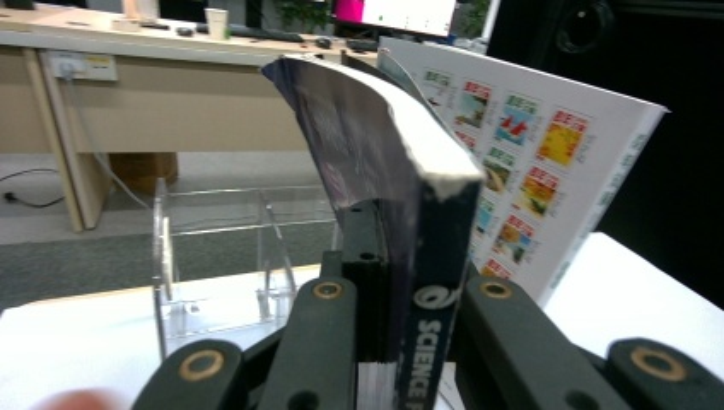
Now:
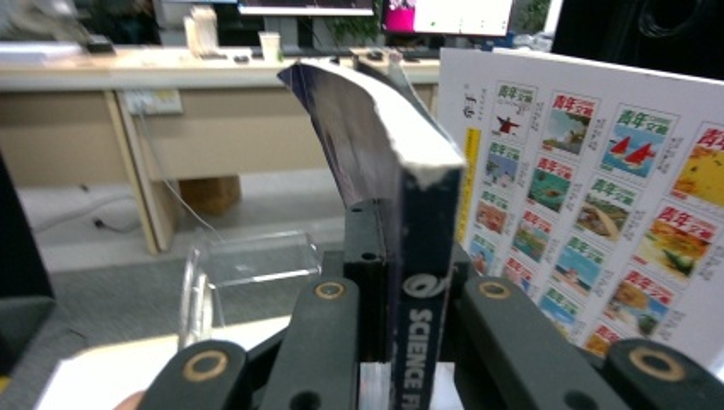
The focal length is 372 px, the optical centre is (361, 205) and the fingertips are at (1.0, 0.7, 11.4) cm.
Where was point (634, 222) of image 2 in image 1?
[513, 179]
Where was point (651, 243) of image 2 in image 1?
[523, 193]
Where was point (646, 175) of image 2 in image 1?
[521, 143]
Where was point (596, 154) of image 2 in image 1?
[491, 128]
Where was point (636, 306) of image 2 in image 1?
[512, 241]
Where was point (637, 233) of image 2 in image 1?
[515, 186]
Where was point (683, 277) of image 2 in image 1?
[540, 216]
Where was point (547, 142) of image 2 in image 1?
[458, 118]
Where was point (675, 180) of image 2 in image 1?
[538, 147]
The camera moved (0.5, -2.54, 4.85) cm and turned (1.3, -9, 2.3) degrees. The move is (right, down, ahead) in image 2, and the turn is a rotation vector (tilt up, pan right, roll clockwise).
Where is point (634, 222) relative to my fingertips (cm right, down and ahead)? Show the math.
Match in image 1: (513, 179)
Lens distortion: small
Corrected for the turn = (513, 179) rotated by (-1.3, 9, -2.3) degrees = (585, 178)
Parallax in x = 585 - 634 = -49 px
Pixels from centre = 585 - 361 = 224 px
Depth = (focal length * move right - pixels from centre * move ahead) / parallax = (372 * 0.5 - 224 * 4.85) / (-49) = (186 - 1086.4) / (-49) = -900.4 / (-49) = 18.4 cm
Right of the camera ≈ 13.7 cm
Down from the camera ≈ 0.9 cm
From the fingertips = (right, down, depth) - fingertips = (13.7, 0.9, 18.4) - (1.0, 0.7, 11.4) = (12.7, 0.2, 7.0) cm
Between the fingers? no
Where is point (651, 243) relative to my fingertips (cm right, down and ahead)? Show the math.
Match in image 1: (523, 193)
Lens distortion: small
Corrected for the turn = (523, 193) rotated by (-1.3, 9, -2.3) degrees = (598, 192)
Parallax in x = 598 - 651 = -53 px
Pixels from centre = 598 - 361 = 237 px
Depth = (focal length * move right - pixels from centre * move ahead) / parallax = (372 * 0.5 - 237 * 4.85) / (-53) = (186 - 1149.45) / (-53) = -963.45 / (-53) = 18.2 cm
Right of the camera ≈ 14.4 cm
Down from the camera ≈ 1.9 cm
From the fingertips = (right, down, depth) - fingertips = (14.4, 1.9, 18.2) - (1.0, 0.7, 11.4) = (13.4, 1.2, 6.8) cm
Between the fingers? no
